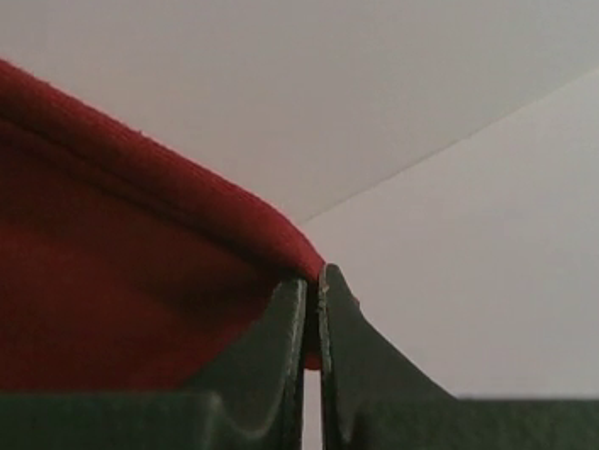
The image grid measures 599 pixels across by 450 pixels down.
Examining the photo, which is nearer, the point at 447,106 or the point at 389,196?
the point at 447,106

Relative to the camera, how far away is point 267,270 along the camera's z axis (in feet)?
0.493

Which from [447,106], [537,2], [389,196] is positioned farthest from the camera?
[389,196]

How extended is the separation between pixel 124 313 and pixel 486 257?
30.6cm

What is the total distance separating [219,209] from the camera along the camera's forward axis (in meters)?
0.146

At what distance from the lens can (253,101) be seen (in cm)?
44.1

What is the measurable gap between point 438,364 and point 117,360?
0.286 metres

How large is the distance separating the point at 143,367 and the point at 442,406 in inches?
5.38

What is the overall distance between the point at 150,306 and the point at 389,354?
0.077 meters

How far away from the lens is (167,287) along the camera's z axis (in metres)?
0.155

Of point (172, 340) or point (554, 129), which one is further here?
point (554, 129)

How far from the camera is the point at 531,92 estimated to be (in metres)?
0.437

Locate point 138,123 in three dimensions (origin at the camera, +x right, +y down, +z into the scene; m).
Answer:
(-0.109, -0.069, 0.453)

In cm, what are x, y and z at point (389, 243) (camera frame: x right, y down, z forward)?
(6.5, 1.3, 47.8)

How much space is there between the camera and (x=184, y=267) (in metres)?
0.153

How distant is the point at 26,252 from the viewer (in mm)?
151

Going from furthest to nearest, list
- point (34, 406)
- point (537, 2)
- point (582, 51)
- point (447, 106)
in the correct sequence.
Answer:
point (447, 106) > point (582, 51) > point (537, 2) > point (34, 406)

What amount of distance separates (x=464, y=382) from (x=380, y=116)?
183 mm

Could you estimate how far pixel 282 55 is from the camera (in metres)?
0.412

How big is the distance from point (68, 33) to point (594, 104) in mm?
326

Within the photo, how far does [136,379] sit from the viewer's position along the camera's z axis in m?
0.161

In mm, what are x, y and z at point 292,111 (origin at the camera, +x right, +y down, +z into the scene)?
(-4, -77, 449)

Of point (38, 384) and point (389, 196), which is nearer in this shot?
point (38, 384)
